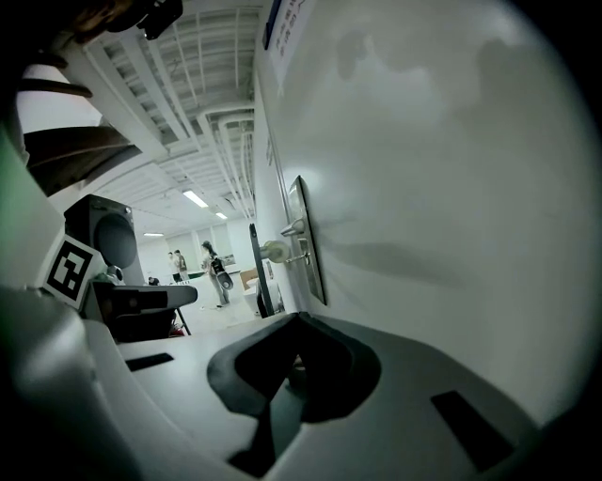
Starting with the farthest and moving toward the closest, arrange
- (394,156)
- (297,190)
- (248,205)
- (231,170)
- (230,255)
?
(230,255), (248,205), (231,170), (297,190), (394,156)

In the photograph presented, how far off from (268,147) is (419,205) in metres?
0.800

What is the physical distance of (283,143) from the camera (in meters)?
0.367

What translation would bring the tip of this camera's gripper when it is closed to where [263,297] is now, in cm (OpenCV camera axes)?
(-17.7, 21.7, 57.5)

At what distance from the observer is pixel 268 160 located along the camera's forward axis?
2.486 feet

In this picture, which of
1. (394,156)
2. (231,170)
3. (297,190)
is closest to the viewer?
(394,156)

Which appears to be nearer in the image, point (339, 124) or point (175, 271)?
point (339, 124)

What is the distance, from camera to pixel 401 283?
5.17 inches

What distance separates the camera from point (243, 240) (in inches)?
209.59

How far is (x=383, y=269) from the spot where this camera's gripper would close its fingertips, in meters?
0.118

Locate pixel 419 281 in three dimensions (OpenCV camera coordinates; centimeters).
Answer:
(11.3, 3.5, 10.9)

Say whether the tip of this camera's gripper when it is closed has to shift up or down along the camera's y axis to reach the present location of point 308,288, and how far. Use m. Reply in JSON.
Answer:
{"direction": "down", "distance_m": 0.104}

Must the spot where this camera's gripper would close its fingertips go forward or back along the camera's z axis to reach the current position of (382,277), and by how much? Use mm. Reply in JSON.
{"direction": "forward", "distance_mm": 50}

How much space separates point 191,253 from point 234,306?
3.836 m

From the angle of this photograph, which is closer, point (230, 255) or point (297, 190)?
point (297, 190)

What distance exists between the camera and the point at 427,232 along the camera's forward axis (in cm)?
9.6

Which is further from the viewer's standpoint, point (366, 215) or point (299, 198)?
point (299, 198)

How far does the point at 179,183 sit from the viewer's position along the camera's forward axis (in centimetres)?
213.6

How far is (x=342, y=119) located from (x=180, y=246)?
22.554 ft

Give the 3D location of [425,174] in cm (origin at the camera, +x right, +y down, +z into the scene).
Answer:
(9.9, -5.5, 8.4)

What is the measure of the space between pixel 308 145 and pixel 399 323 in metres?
0.325

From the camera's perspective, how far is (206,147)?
139.7 centimetres

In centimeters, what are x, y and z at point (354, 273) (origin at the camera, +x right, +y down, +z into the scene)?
(8.4, 4.7, 21.2)

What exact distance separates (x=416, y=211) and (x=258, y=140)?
1288mm

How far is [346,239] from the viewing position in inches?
8.37

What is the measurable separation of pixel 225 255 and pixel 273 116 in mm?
5849

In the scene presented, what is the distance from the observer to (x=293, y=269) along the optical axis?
2.505ft
